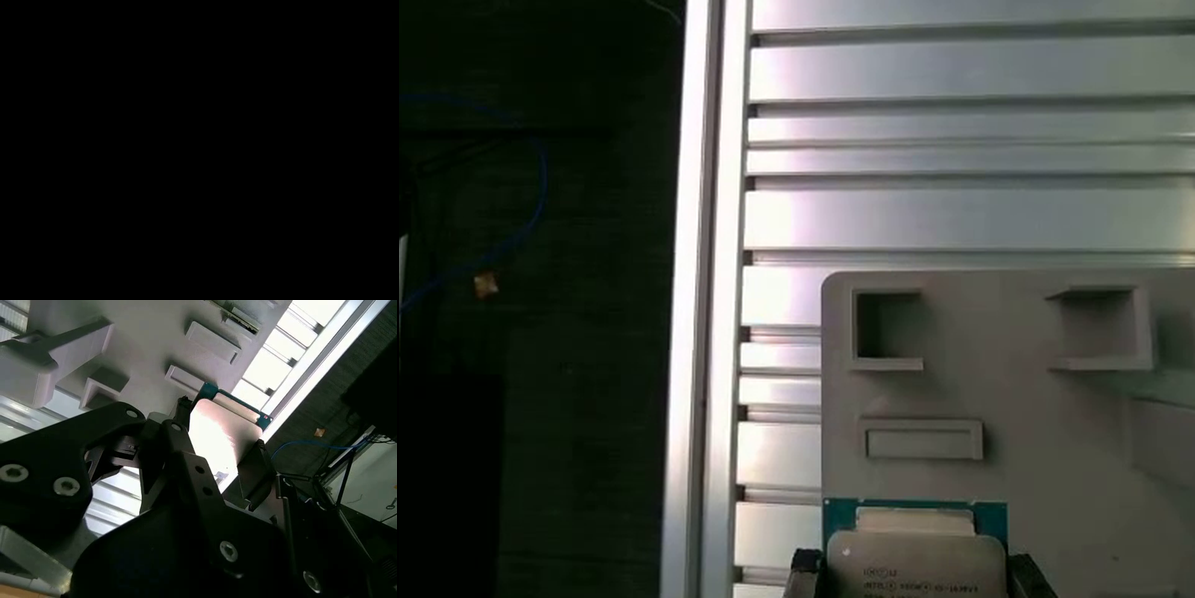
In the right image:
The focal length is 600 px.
The small flat silvery square cpu near column 915, row 587 appears at a camera distance of 14 cm.
The point at column 935, row 437 appears at a camera distance of 29 cm.
The point at column 545, row 24 appears at a camera distance of 133 cm.
The point at column 1101, row 484 appears at a camera distance of 29 cm.
The point at column 464, row 352 appears at a camera distance of 130 cm.
The point at column 934, row 417 appears at a camera distance of 29 cm.
The point at column 569, row 267 lies at roughly 129 cm from the camera.
